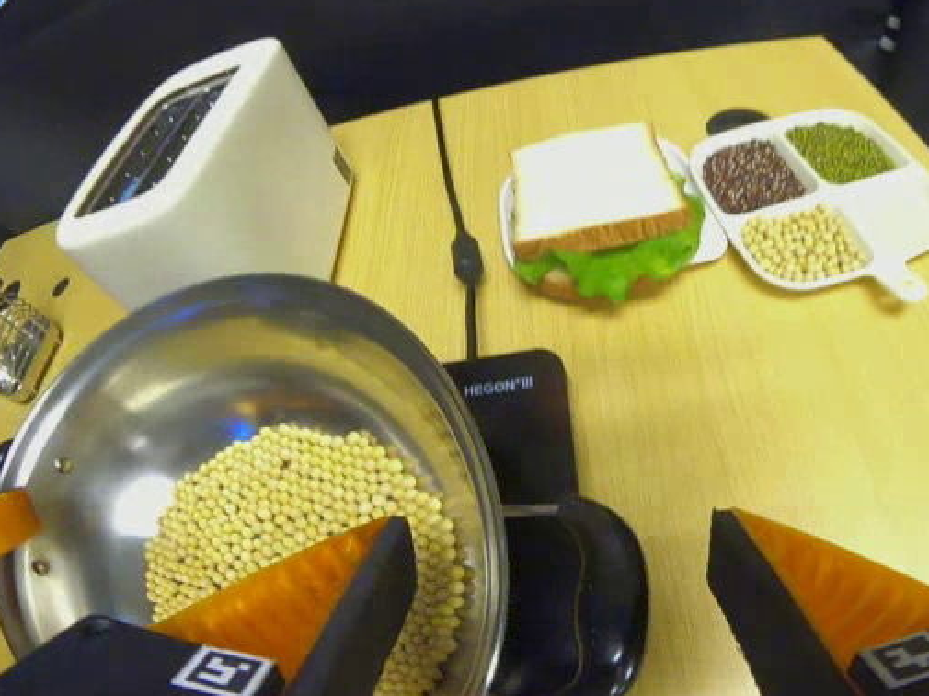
If the image were rotated 180 degrees, which side of the white toaster would the sandwich be on, right or left? Return JSON.

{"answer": "left"}

Suppose the picture is reflected across a vertical line. Would the white toaster then sit to the left or right of the sandwich? Return JSON.

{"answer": "right"}

